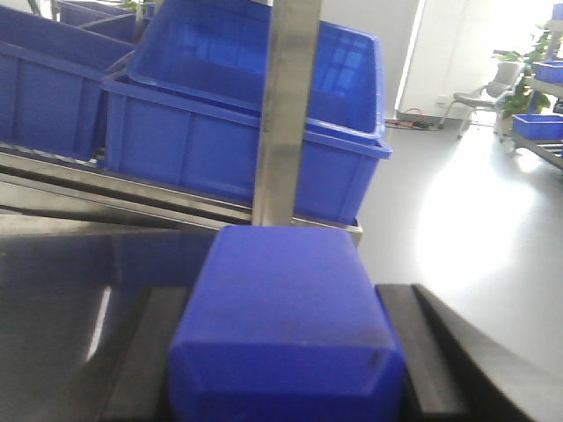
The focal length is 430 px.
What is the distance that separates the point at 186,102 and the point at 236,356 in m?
0.619

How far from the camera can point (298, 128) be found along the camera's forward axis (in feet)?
1.945

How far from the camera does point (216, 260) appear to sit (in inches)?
4.13

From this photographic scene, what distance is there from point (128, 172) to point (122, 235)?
0.114m

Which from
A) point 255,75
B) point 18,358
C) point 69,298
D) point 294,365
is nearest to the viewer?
point 294,365

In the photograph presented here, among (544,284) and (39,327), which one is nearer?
(39,327)

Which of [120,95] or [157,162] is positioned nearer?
[120,95]

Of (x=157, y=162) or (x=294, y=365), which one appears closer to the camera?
(x=294, y=365)

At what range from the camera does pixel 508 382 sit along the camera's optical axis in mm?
69

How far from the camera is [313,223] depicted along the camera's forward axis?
27.72 inches

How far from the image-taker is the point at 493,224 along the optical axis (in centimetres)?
266.8

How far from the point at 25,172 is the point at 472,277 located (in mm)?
1949

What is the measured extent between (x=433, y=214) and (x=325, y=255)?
9.133 ft

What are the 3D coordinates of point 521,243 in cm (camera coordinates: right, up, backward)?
(135.2, -26.8, -246.0)

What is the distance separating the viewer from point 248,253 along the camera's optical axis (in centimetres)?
10.8

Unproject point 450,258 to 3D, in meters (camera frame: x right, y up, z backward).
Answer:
(0.867, -0.319, -2.221)

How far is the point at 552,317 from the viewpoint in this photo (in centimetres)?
182.9

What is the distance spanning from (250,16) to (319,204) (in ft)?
1.404

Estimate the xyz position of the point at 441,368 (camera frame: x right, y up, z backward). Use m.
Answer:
(0.030, -0.032, -0.081)

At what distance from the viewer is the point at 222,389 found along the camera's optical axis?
0.070 meters

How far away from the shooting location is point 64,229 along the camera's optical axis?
642 mm

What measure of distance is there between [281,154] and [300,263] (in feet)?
1.672

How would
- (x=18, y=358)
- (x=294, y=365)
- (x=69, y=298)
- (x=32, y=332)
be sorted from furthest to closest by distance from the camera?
1. (x=69, y=298)
2. (x=32, y=332)
3. (x=18, y=358)
4. (x=294, y=365)
